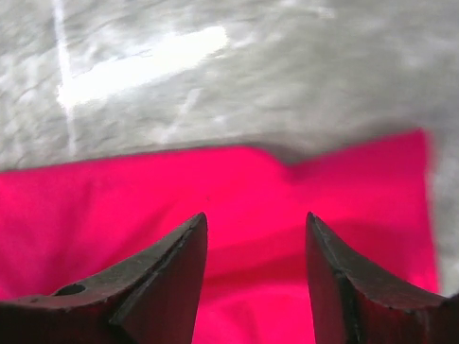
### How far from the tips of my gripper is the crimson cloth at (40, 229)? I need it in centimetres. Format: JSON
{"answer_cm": 19.2}

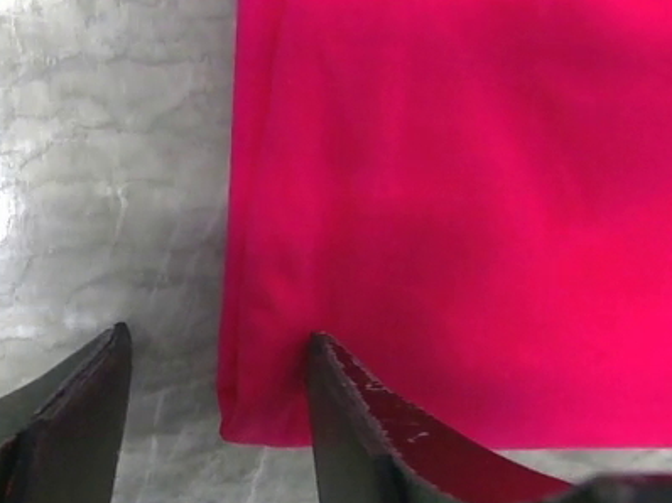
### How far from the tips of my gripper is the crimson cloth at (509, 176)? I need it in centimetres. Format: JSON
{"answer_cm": 7.5}

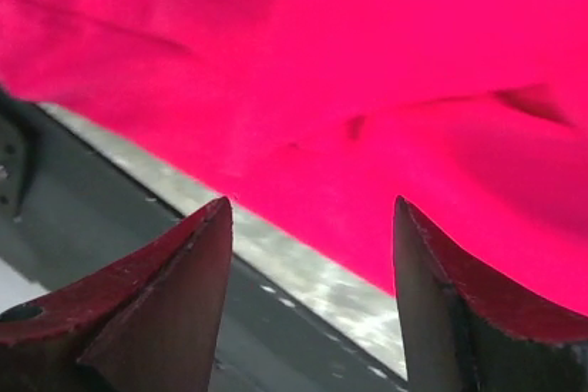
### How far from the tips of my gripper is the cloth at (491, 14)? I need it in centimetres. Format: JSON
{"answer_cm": 8.2}

